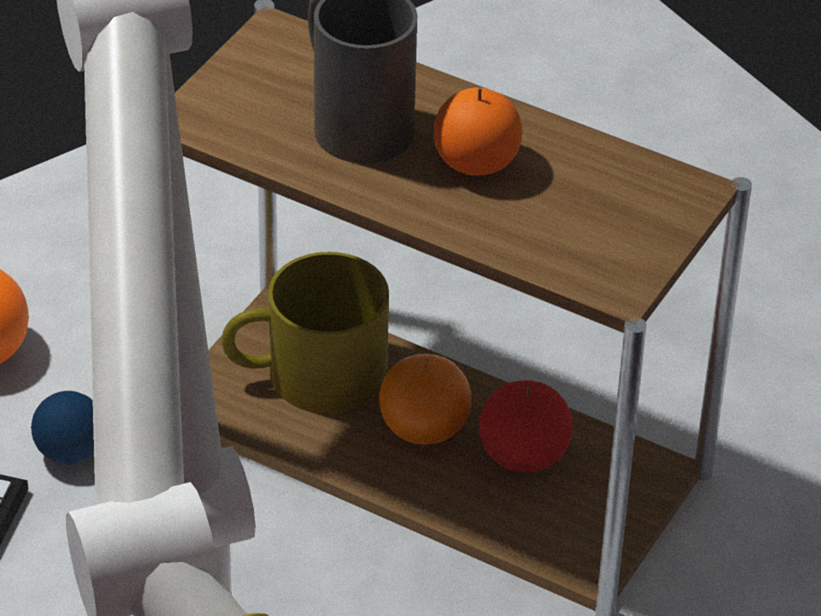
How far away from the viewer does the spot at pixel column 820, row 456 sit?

Roughly 2.17 m.

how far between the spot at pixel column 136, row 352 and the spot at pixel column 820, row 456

Roughly 0.74 m.

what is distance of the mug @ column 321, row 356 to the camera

Roughly 2.14 m.

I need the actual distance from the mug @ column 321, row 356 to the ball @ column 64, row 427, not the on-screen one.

Roughly 0.20 m.

